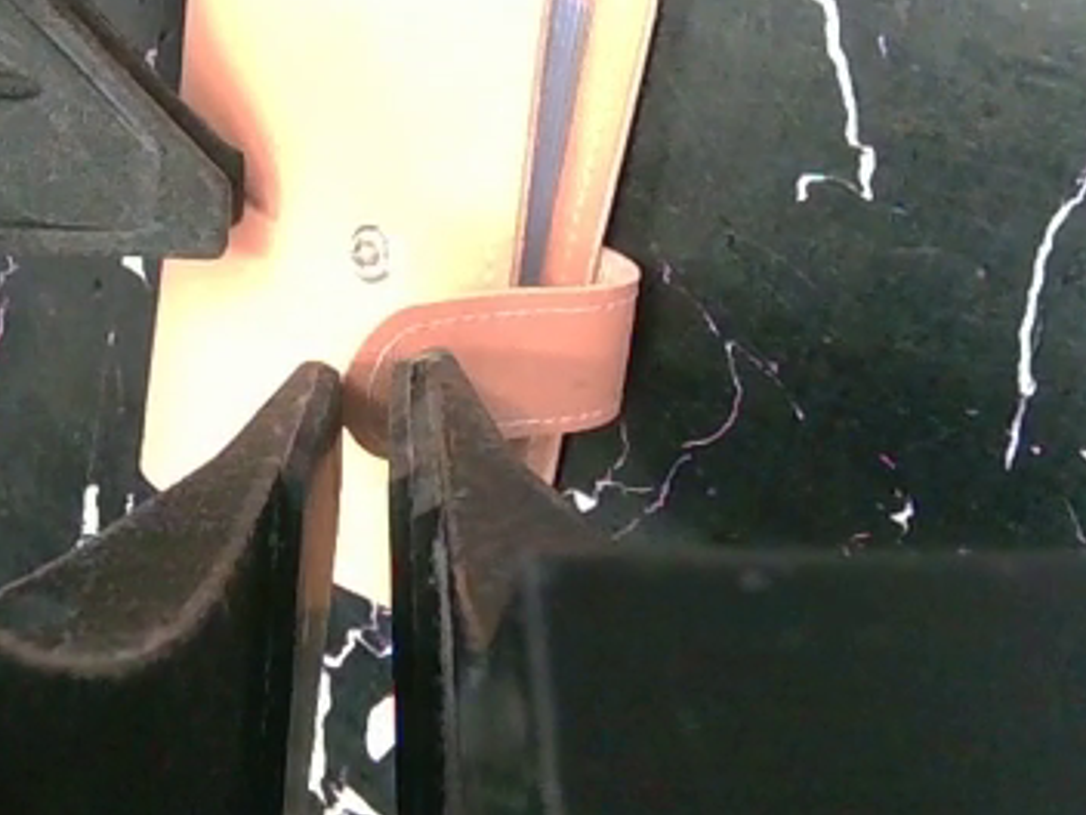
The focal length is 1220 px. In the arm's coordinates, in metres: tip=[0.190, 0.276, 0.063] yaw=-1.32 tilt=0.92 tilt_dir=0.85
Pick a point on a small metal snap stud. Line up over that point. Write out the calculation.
Small metal snap stud: pixel (368, 242)
Going straight down, the gripper lands at: (389, 374)
Offset right in the picture ≈ -0.024 m
Offset up in the picture ≈ 0.011 m
Picture right, in the arm's axes = (cos(yaw), sin(yaw)) = (cos(-1.32), sin(-1.32)) = (0.248, -0.969)
Picture up, in the arm's axes = (-sin(yaw), cos(yaw)) = (0.969, 0.248)
Move = offset right * picture right + offset up * picture up = -0.024 * (0.248, -0.969) + 0.011 * (0.969, 0.248) = (0.005, 0.026) m
Target = tip + move = (0.190, 0.276) + (0.005, 0.026) = (0.195, 0.302) m
Length of the move = sqrt(0.005^2 + 0.026^2) = 0.026 m
Lined up already (within 0.02 m)? 0.026 >= 0.02, so no
